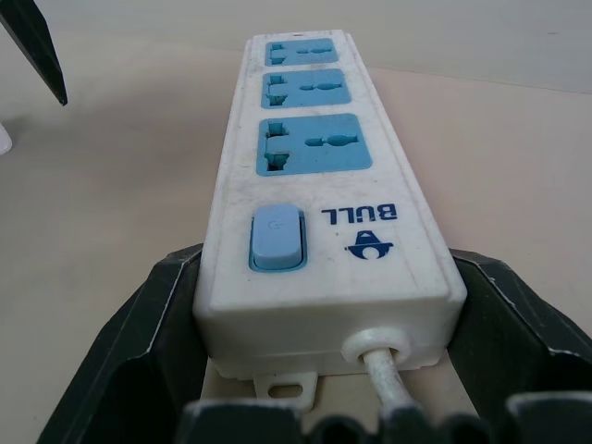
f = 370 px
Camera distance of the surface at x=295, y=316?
Close to 7.2 centimeters.
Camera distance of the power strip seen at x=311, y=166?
Close to 10.3 centimeters.
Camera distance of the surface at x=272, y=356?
Close to 8.2 centimeters.
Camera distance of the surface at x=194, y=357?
Close to 7.1 centimeters.
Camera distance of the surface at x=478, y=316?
Close to 7.0 centimeters.
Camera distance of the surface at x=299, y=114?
Close to 12.6 centimeters.
